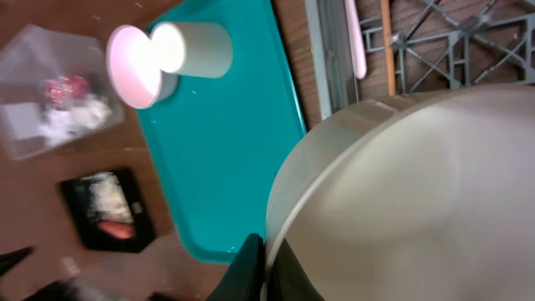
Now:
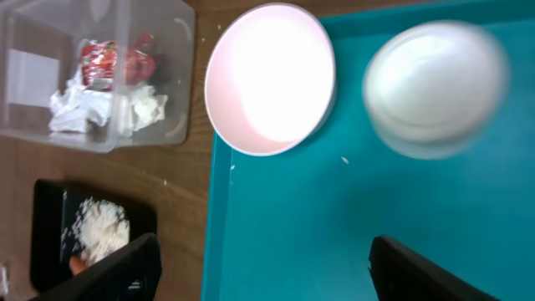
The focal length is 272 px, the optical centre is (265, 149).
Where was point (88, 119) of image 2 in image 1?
[67, 131]
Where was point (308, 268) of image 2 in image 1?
[206, 157]
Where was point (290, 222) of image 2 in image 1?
[190, 138]
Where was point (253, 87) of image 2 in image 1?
[141, 73]
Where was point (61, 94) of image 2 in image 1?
[43, 123]
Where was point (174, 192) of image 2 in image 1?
[135, 152]
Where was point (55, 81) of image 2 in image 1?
[35, 116]
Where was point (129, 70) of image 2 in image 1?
[75, 90]
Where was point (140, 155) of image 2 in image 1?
[108, 140]
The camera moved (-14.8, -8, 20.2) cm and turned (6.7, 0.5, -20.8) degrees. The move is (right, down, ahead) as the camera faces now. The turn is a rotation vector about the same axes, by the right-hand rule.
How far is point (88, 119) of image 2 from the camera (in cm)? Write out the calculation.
Same point in image 1: (67, 131)
Lens distortion: small
With the camera's turn undone = (67, 131) rotated by (-6.7, -0.5, 20.8) degrees = (80, 93)
Parallax in y = 93 − 119 = -26 px
Pixels from centre = 93 − 149 = -56 px
Depth = (focal length × move down − pixels from centre × move ahead) / parallax = (272 × (-8) − (-56) × 20.2) / (-26) = (-2176 − (-1131.2)) / (-26) = -1044.8 / (-26) = 40.2 cm
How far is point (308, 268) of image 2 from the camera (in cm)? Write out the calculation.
Same point in image 1: (206, 157)
Lens distortion: small
With the camera's turn undone = (206, 157) rotated by (-6.7, -0.5, 20.8) degrees = (198, 166)
Parallax in x = 198 − 308 = -110 px
Pixels from centre = 198 − 265 = -67 px
Depth = (focal length × move right − pixels from centre × move ahead) / parallax = (272 × (-14.8) − (-67) × 20.2) / (-110) = (-4025.6 − (-1353.4)) / (-110) = -2672.2 / (-110) = 24.3 cm
